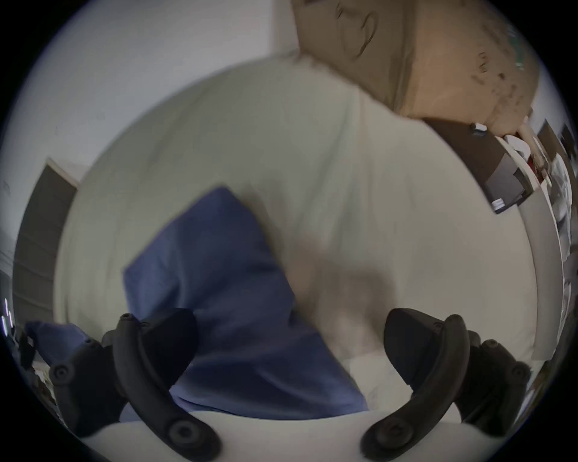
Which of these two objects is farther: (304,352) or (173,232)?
(173,232)

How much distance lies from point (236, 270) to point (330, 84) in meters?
0.297

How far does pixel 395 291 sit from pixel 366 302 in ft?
0.066

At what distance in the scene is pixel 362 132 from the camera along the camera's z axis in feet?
0.475

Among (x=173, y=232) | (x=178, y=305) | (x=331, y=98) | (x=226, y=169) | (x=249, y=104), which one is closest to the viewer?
(x=178, y=305)

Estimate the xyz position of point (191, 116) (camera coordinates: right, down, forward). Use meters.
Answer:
(-0.177, -0.209, 0.230)

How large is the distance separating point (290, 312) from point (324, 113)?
0.660 feet

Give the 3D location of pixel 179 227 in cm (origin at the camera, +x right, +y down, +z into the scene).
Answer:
(-7.5, -0.2, 10.3)

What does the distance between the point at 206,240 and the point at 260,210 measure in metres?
0.045

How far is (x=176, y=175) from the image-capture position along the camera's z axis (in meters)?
0.162

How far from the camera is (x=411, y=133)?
13.9 cm

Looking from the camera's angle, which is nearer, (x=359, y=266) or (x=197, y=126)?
(x=359, y=266)

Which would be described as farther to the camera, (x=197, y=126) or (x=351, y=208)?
(x=197, y=126)

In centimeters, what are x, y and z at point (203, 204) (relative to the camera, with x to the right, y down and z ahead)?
(-6.1, -1.9, 11.2)

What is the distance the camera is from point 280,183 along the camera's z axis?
13.1 centimetres

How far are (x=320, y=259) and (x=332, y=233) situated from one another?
0.019 meters

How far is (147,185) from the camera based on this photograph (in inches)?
6.72

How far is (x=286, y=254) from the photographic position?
0.356 ft

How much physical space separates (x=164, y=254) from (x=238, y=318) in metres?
0.061

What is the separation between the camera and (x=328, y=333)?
8.6 centimetres

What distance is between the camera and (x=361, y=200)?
0.116 meters

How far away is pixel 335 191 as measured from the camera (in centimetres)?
12.1

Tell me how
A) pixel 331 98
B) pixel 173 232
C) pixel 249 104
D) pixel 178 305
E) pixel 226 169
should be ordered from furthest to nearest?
1. pixel 249 104
2. pixel 331 98
3. pixel 226 169
4. pixel 173 232
5. pixel 178 305
